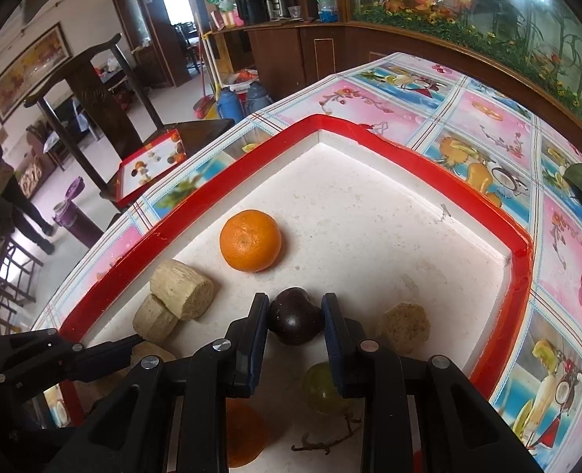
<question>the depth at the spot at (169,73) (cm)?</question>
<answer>248.4 cm</answer>
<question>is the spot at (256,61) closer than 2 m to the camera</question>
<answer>Yes</answer>
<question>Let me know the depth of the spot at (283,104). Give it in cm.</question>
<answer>23.4 cm</answer>
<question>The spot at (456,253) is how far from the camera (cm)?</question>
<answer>13.0 cm</answer>
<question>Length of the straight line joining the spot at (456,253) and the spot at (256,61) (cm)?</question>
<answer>160.0 cm</answer>
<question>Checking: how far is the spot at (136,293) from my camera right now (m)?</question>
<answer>0.145 m</answer>
